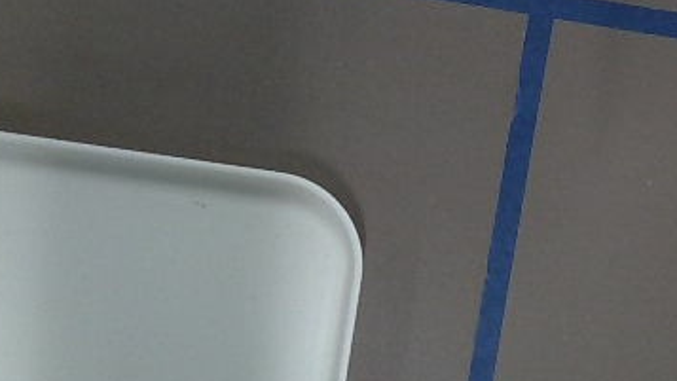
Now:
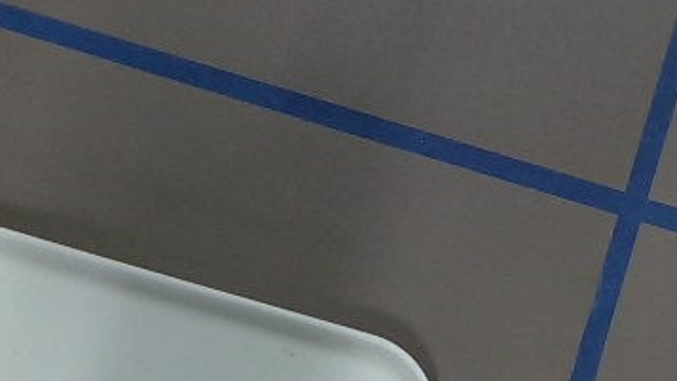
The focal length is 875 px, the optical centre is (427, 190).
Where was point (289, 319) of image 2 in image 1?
[194, 169]
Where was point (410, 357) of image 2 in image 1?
[323, 190]
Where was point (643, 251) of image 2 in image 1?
[560, 48]
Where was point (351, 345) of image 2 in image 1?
[265, 187]
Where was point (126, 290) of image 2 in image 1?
[19, 162]
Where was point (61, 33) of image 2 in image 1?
out of view
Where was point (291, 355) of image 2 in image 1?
[203, 206]
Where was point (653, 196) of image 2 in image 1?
out of view
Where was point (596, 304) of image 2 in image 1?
[516, 112]
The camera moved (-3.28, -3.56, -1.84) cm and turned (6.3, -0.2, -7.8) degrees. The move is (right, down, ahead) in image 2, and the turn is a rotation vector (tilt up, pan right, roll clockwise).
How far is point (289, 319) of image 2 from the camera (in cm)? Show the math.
Match in image 1: (194, 169)
Lens distortion: small
With the camera's turn undone = (194, 169) rotated by (-6.3, 0.2, 7.8) degrees = (195, 234)
Parallax in x = 195 - 289 = -94 px
Pixels from centre = 195 - 427 = -232 px
Depth = (focal length · move right - pixels from centre · move ahead) / parallax = (875 · (-3.28) - (-232) · (-1.84)) / (-94) = (-2870 - 426.88) / (-94) = -3296.88 / (-94) = 35.1 cm
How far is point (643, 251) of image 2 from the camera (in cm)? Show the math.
Match in image 1: (560, 48)
Lens distortion: small
With the camera's turn undone = (560, 48) rotated by (-6.3, 0.2, 7.8) degrees = (573, 164)
Parallax in y = 164 - 251 = -87 px
Pixels from centre = 164 - 190 = -26 px
Depth = (focal length · move down - pixels from centre · move ahead) / parallax = (875 · (-3.56) - (-26) · (-1.84)) / (-87) = (-3115 - 47.84) / (-87) = -3162.84 / (-87) = 36.4 cm
